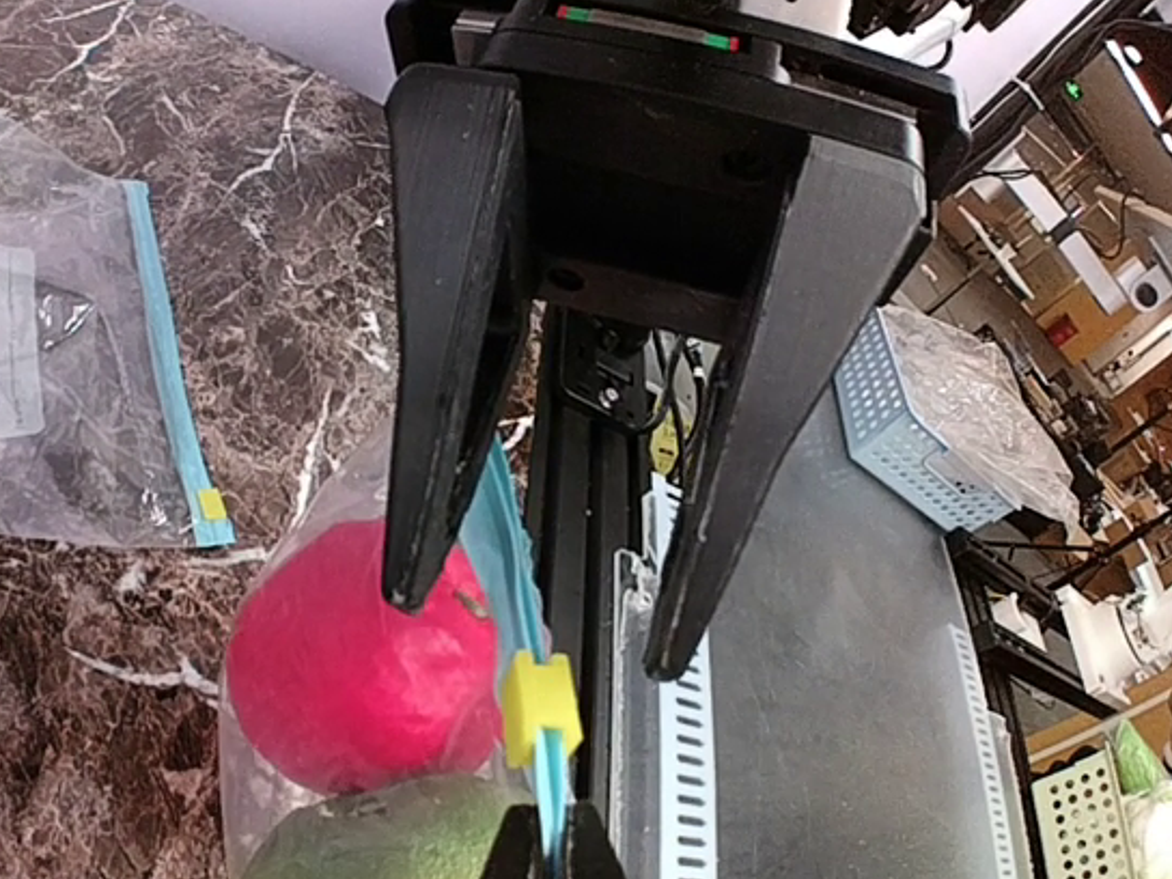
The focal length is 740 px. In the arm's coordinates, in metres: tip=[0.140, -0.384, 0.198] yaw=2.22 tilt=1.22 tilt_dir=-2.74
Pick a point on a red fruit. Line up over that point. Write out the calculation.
Red fruit: pixel (354, 694)
Going straight down, the gripper lands at: (450, 861)
Offset right in the image ≈ -0.012 m
Offset up in the image ≈ 0.038 m
Image right, in the arm's axes = (cos(yaw), sin(yaw)) = (cos(2.22), sin(2.22)) = (-0.605, 0.797)
Image up, in the arm's axes = (-sin(yaw), cos(yaw)) = (-0.797, -0.605)
Move = offset right * image right + offset up * image up = -0.012 * (-0.605, 0.797) + 0.038 * (-0.797, -0.605) = (-0.023, -0.033) m
New position = tip + move = (0.140, -0.384) + (-0.023, -0.033) = (0.117, -0.417) m
Length of the move = sqrt((-0.023)^2 + (-0.033)^2) = 0.040 m
Lined up before the move (within 0.02 m)? 0.040 >= 0.02, so no
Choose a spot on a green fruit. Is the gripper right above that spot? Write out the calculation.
Green fruit: pixel (369, 873)
Going straight down, the gripper lands at: (450, 861)
Offset right in the image ≈ -0.012 m
Offset up in the image ≈ -0.003 m
Image right, in the arm's axes = (cos(yaw), sin(yaw)) = (cos(2.22), sin(2.22)) = (-0.605, 0.797)
Image up, in the arm's axes = (-sin(yaw), cos(yaw)) = (-0.797, -0.605)
Move = offset right * image right + offset up * image up = -0.012 * (-0.605, 0.797) + (-0.003) * (-0.797, -0.605) = (0.010, -0.008) m
New position = tip + move = (0.140, -0.384) + (0.010, -0.008) = (0.150, -0.392) m
Length of the move = sqrt(0.010^2 + (-0.008)^2) = 0.013 m
Lined up (within 0.02 m)? 0.013 < 0.02, so yes
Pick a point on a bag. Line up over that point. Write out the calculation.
Bag: pixel (24, 403)
Going straight down, the gripper lands at: (450, 861)
Offset right in the image ≈ -0.141 m
Offset up in the image ≈ 0.163 m
Image right, in the arm's axes = (cos(yaw), sin(yaw)) = (cos(2.22), sin(2.22)) = (-0.605, 0.797)
Image up, in the arm's axes = (-sin(yaw), cos(yaw)) = (-0.797, -0.605)
Move = offset right * image right + offset up * image up = -0.141 * (-0.605, 0.797) + 0.163 * (-0.797, -0.605) = (-0.045, -0.211) m
New position = tip + move = (0.140, -0.384) + (-0.045, -0.211) = (0.095, -0.595) m
Length of the move = sqrt((-0.045)^2 + (-0.211)^2) = 0.216 m
Lined up before the move (within 0.02 m)? 0.216 >= 0.02, so no
